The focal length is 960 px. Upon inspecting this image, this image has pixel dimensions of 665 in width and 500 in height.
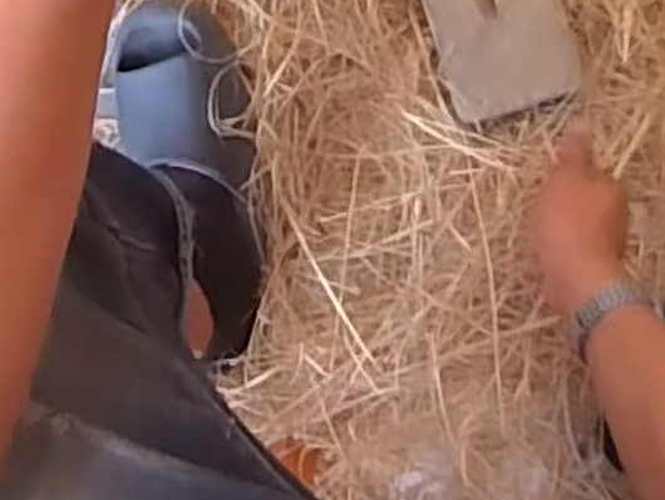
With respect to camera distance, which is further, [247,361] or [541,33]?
[247,361]

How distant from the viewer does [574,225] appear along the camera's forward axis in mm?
630

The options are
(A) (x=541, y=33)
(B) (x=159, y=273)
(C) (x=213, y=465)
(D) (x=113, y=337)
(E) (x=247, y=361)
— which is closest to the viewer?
(D) (x=113, y=337)

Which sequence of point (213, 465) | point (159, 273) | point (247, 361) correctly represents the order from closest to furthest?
point (213, 465), point (159, 273), point (247, 361)

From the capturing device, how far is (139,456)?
0.432m

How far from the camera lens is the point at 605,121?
79.5cm

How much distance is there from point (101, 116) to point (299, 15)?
215mm

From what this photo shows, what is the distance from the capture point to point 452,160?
79.8 cm

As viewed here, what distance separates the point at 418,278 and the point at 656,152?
22.4 centimetres

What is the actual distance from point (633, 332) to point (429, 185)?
28.5cm

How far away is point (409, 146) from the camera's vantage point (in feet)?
2.653

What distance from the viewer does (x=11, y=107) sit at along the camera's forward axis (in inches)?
11.51

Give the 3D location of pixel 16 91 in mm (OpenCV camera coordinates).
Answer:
(-96, -48, 290)

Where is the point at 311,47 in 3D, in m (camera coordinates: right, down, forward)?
(-0.018, -0.174, 0.814)

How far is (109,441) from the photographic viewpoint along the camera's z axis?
0.423 meters

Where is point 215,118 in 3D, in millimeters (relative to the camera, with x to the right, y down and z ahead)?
(-98, -109, 792)

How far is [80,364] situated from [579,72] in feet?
1.656

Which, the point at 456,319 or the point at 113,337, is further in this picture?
the point at 456,319

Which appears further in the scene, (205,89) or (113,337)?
(205,89)

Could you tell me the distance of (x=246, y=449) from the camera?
47.8 centimetres

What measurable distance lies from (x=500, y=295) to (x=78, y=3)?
554 millimetres

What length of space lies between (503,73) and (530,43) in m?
0.032

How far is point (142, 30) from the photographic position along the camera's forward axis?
821 millimetres
